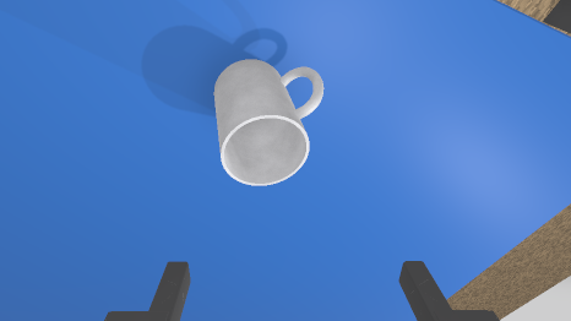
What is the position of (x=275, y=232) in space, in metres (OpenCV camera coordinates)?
(-0.020, 0.127, 0.571)

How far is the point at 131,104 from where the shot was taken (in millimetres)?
361

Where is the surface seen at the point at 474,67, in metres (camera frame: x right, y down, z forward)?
(0.244, -0.119, 0.435)

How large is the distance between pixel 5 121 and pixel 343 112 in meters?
0.39

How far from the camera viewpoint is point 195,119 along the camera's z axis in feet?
1.28

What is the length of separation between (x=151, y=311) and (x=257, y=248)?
0.51m

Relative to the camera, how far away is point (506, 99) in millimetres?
485

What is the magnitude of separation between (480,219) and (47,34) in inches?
30.79

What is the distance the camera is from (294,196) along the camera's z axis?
0.52 metres

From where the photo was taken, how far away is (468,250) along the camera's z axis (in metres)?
0.77

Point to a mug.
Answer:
(262, 139)

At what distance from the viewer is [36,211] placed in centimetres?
42.7

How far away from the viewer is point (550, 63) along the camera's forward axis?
0.46 m

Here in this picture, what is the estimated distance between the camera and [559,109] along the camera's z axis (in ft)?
1.72
